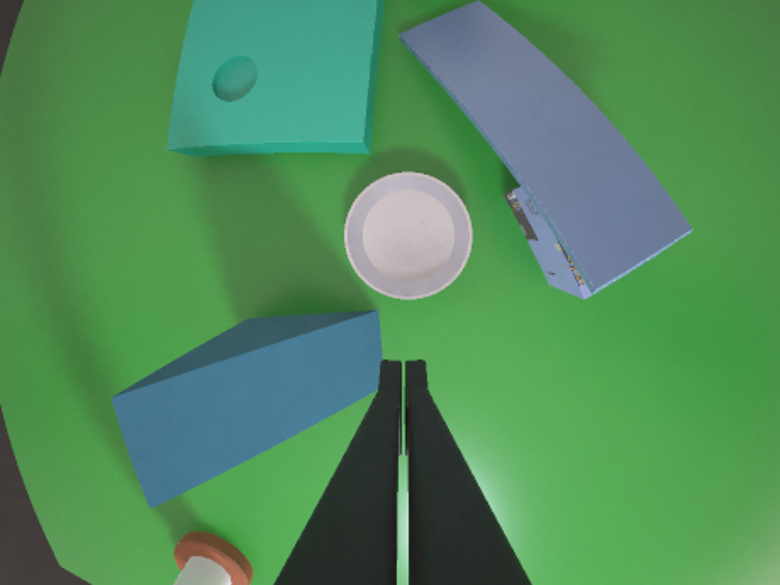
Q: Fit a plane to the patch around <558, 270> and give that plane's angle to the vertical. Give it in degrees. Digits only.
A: 0
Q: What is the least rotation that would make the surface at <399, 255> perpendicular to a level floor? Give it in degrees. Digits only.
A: 90
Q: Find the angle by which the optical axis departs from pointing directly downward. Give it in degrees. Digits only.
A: 9
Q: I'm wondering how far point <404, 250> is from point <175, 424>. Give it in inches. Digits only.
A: 7
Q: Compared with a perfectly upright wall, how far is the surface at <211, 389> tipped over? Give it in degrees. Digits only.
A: 32
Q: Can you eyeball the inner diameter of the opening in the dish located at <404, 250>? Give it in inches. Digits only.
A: 3
